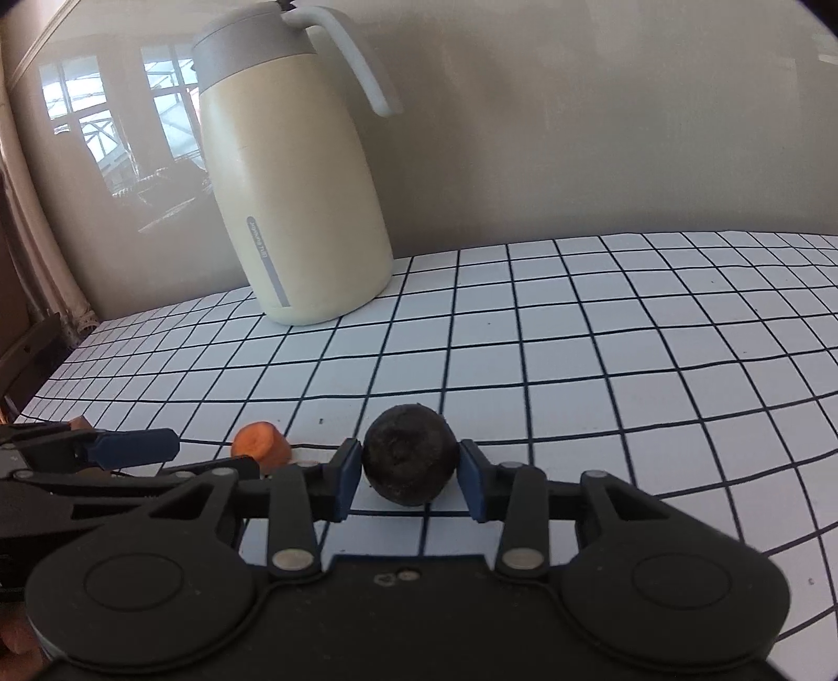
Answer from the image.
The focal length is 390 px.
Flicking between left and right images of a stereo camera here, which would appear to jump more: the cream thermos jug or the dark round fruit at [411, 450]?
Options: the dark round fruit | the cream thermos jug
the dark round fruit
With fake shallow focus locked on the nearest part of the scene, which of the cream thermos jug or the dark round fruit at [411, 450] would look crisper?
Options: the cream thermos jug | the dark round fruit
the dark round fruit
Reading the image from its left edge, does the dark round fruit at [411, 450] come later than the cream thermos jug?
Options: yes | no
yes
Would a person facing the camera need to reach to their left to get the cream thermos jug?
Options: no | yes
no
